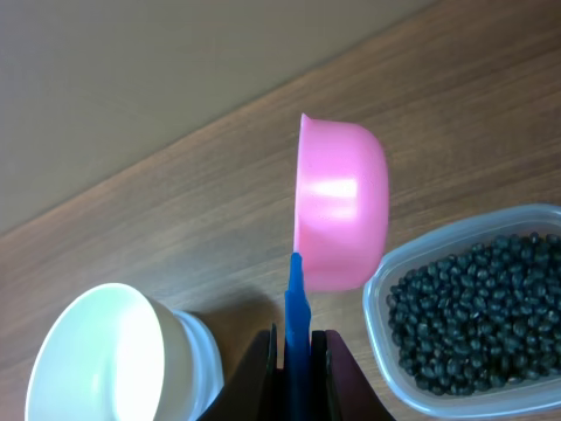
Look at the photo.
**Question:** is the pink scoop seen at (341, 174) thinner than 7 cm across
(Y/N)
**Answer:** Y

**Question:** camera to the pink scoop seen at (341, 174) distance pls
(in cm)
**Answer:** 12.9 cm

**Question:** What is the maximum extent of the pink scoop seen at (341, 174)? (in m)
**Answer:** 0.061 m

